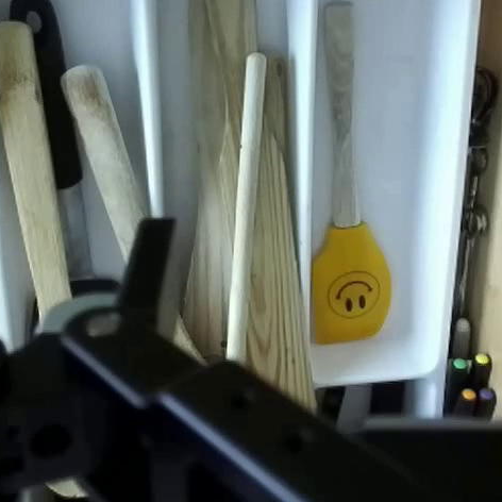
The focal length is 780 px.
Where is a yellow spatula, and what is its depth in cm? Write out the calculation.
Pixel: (351, 277)
Endpoints: (351, 6), (351, 340)
Size in the image = 340 - 6 = 334 px
Actual size ≈ 22.9 cm
Distance from the camera = focal length * actual size / size in the image = 780 * 22.9 / 334 = 53.5 cm
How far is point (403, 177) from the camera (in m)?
0.51
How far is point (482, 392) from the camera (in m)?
0.51
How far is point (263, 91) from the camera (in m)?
0.45
